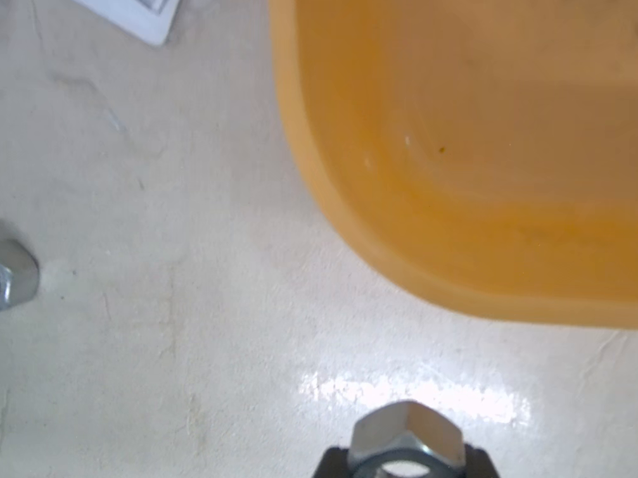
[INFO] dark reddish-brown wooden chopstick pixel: Not found
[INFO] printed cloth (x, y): Not in this picture
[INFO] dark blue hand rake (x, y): Can't see any dark blue hand rake
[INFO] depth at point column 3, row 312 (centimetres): 21.1
